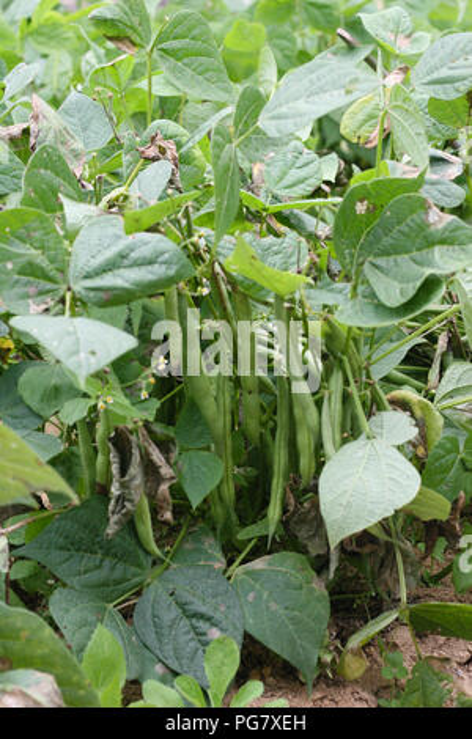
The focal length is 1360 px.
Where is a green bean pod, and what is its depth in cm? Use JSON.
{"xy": [280, 442], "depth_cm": 78.8}
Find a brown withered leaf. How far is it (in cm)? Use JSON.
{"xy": [125, 478], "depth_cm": 74.0}
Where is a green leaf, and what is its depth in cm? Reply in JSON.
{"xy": [285, 609], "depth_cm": 76.9}
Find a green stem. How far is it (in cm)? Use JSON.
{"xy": [417, 332], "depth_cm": 81.4}
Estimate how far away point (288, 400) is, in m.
0.790
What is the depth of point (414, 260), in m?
0.741
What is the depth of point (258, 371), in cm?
80.0
